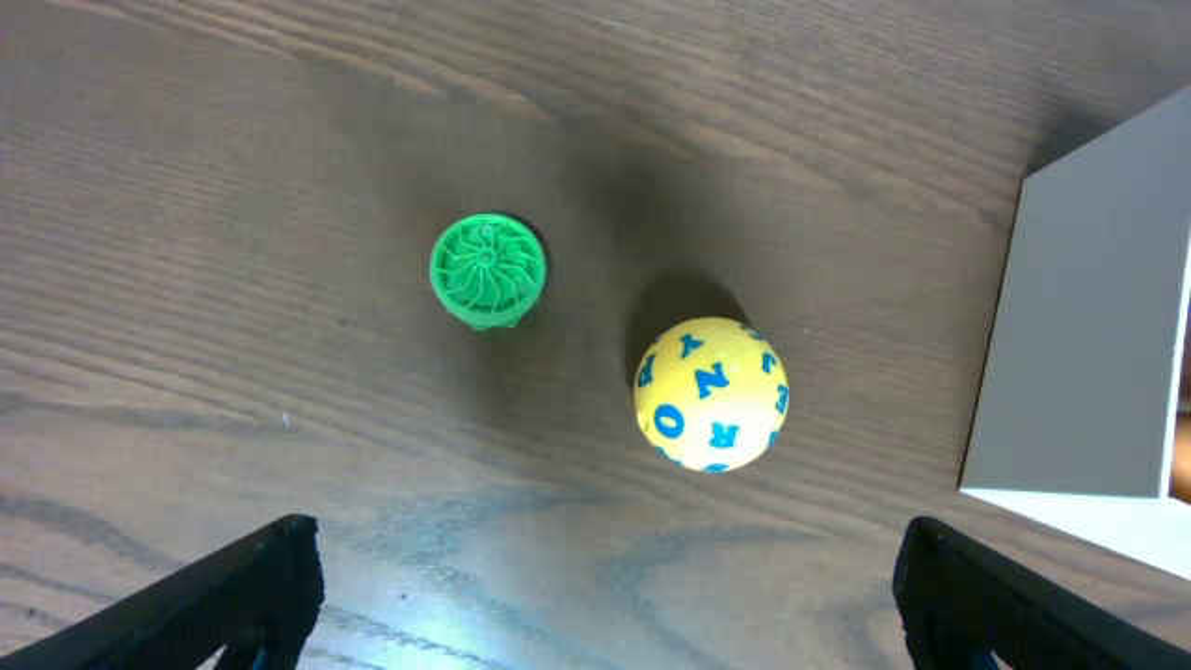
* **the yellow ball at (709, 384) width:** 6.2 cm
